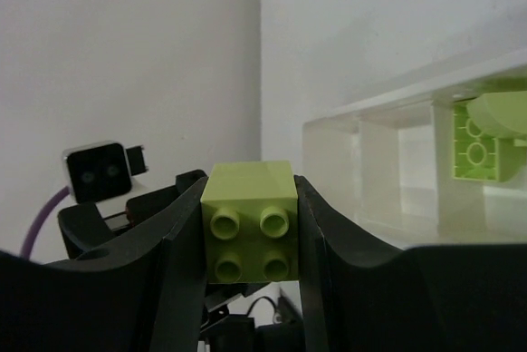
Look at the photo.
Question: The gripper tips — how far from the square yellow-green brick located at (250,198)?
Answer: approximately 0.036 metres

